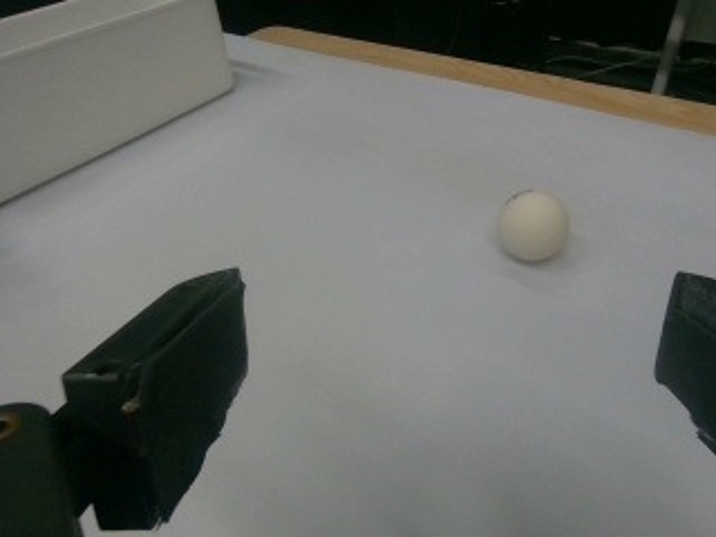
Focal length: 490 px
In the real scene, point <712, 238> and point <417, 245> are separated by 18.2 cm, point to point.
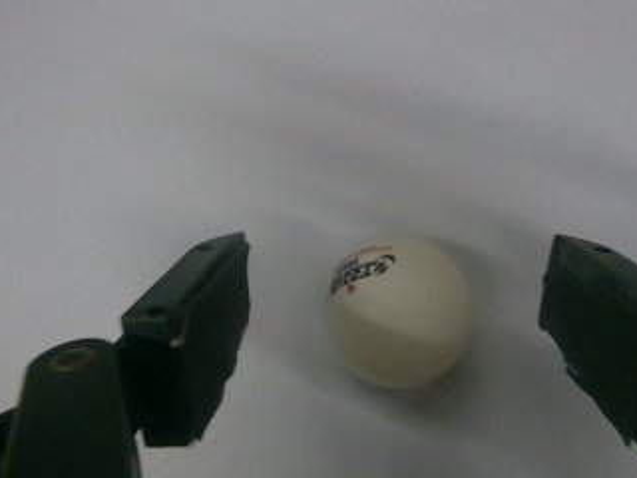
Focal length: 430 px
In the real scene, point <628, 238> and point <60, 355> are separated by 15.7 cm, point to point.
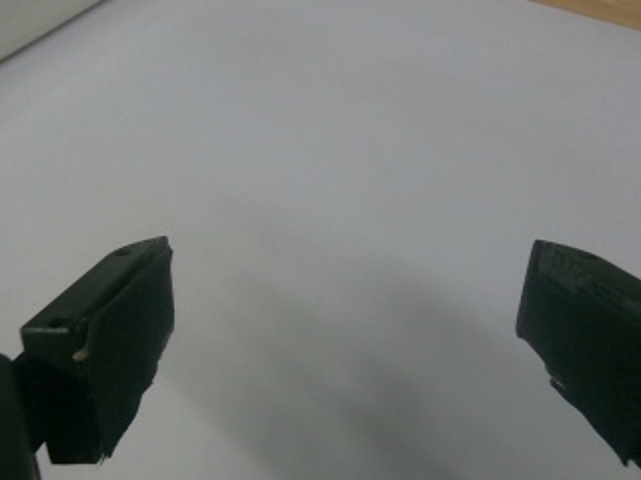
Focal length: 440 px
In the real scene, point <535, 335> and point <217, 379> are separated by 14.1 cm, point to point.
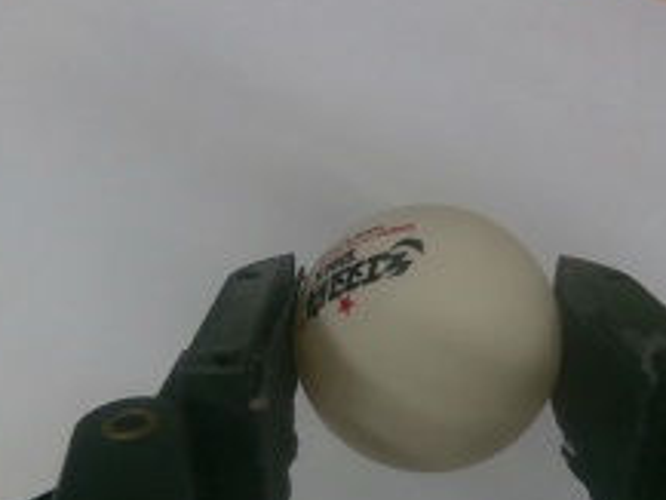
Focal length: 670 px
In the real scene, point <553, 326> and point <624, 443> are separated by 1.8 cm, point to point.
